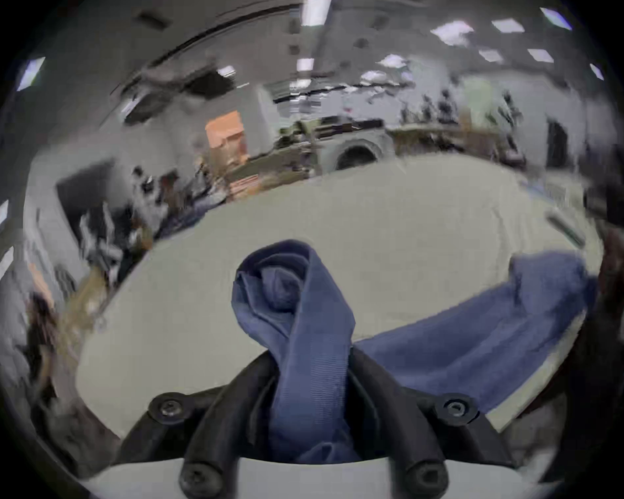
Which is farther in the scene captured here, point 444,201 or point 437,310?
point 444,201

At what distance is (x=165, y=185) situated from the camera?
3742mm

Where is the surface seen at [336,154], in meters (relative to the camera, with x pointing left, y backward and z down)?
(-0.186, -1.312, -0.727)

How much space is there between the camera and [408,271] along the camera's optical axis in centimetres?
28.9

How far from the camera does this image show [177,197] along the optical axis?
11.597ft

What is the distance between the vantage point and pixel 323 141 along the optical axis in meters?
1.243

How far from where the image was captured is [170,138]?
3.975m

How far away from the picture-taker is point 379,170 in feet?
2.710

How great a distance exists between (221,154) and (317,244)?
55.27 inches

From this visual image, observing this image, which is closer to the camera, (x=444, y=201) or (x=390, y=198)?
(x=444, y=201)

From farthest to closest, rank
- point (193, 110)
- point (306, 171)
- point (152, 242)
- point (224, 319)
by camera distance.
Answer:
point (193, 110)
point (152, 242)
point (306, 171)
point (224, 319)

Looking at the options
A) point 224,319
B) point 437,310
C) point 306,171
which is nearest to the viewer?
point 437,310

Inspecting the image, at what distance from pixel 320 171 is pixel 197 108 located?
603.2 centimetres

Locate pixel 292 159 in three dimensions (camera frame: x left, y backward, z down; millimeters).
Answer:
(164, -1454, -756)

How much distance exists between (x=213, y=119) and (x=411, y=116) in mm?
6475

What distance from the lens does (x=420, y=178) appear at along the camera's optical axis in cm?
62.5

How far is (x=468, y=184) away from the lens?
1.622 feet

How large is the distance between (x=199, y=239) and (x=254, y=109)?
19.683 ft

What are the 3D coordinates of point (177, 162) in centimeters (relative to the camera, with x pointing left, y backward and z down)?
(415.6, -442.8, -269.4)

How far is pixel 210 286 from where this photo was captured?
0.390 metres

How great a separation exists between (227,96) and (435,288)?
6842 millimetres

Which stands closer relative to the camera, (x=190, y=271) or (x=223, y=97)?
(x=190, y=271)

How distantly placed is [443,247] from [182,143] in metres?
6.524
